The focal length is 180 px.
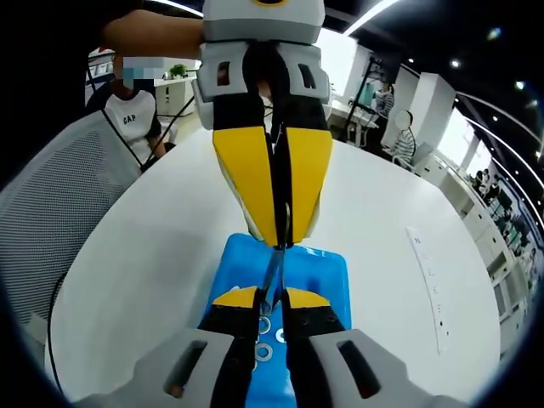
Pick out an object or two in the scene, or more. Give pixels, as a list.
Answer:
- mesh chair (60, 212)

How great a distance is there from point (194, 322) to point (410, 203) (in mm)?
590

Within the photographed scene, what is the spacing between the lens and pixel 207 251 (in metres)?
0.206

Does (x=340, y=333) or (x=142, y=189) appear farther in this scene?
(x=142, y=189)

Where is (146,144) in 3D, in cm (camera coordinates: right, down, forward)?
(-59.4, -29.9, 64.9)

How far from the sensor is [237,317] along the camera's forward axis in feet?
0.231

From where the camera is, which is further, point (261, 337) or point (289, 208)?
point (261, 337)

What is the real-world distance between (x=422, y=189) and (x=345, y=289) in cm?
71.3

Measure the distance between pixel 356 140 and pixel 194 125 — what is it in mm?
2337

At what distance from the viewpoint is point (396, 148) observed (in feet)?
4.837

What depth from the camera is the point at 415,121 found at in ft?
8.416

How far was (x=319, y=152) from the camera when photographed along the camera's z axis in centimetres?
6.9

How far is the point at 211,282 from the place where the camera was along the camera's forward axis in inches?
7.02

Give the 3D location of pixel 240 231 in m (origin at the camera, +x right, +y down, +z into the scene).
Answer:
(-0.044, 0.032, 0.240)

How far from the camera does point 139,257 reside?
0.562ft

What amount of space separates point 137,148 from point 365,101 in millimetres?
1849

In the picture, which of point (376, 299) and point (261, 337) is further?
point (376, 299)

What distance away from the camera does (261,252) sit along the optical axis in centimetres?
17.9
